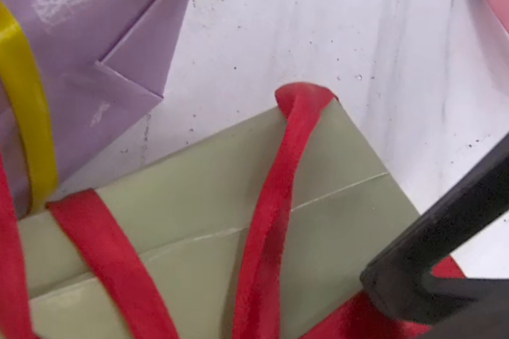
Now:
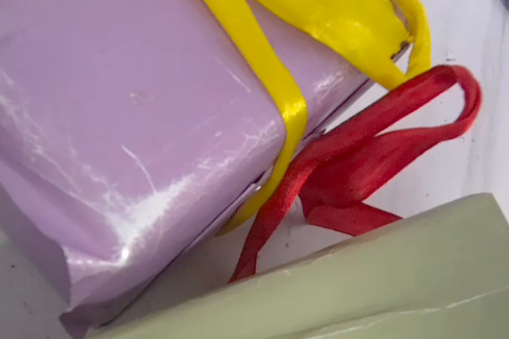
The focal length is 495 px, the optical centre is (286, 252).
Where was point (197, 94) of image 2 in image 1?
out of view
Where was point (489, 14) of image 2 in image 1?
out of view
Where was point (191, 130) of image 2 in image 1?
out of view
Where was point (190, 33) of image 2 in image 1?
out of view
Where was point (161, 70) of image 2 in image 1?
out of view
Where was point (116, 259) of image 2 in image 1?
out of view
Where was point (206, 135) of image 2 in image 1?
out of view
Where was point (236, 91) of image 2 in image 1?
out of view
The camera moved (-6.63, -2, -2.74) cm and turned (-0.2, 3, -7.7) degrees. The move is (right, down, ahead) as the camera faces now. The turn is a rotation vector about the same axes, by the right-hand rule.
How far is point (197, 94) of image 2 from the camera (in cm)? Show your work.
Match in image 1: out of view, so can't triangulate
Depth ≈ 12.3 cm
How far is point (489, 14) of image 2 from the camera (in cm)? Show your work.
Match in image 1: out of view, so can't triangulate
Depth ≈ 33.9 cm
